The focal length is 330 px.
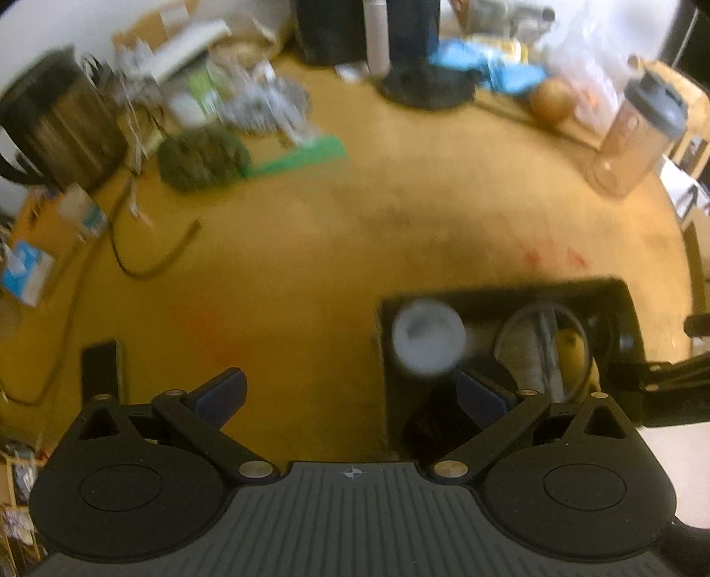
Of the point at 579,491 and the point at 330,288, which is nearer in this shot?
the point at 579,491

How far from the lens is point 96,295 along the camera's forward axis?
0.291 metres

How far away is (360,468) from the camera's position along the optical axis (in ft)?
0.202

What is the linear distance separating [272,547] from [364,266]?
29.0 centimetres

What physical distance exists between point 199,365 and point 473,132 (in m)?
0.430

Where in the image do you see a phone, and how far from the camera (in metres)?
(102, 368), 0.258 metres

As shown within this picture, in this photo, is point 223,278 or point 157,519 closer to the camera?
point 157,519

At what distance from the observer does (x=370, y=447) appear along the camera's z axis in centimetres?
24.7

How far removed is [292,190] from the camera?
0.364 meters

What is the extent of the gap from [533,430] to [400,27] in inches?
21.37

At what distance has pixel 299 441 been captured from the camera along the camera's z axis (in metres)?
0.248

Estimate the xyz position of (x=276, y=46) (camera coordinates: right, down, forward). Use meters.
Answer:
(-0.150, -0.485, 0.501)

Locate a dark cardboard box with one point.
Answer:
[621, 292]

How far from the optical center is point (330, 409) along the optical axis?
25.9 centimetres

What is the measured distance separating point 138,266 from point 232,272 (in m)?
0.119

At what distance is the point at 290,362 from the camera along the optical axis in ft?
0.910

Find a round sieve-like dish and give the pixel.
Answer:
(543, 346)

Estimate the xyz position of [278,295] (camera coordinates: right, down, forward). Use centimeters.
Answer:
(-6.9, -0.1, 30.5)

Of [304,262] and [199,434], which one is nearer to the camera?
[199,434]

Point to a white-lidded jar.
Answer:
(428,334)

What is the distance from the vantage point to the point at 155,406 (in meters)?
0.079
